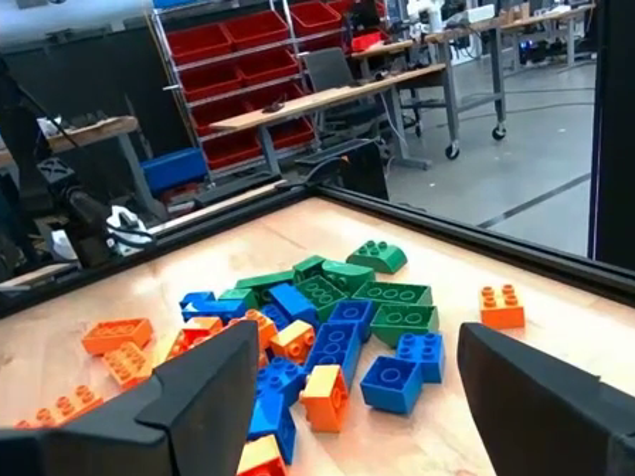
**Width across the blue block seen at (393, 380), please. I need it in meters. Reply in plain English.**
Edge to edge, the blue block seen at (393, 380) spans 0.038 m.

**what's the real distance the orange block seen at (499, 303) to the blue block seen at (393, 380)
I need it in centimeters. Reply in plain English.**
Measured point to point, the orange block seen at (499, 303) and the blue block seen at (393, 380) are 11.9 cm apart.

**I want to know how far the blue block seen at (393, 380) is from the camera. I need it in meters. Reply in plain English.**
From the viewpoint of this photo, the blue block seen at (393, 380) is 0.307 m away.

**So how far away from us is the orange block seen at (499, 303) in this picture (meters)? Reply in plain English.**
In this image, the depth of the orange block seen at (499, 303) is roughly 0.365 m.

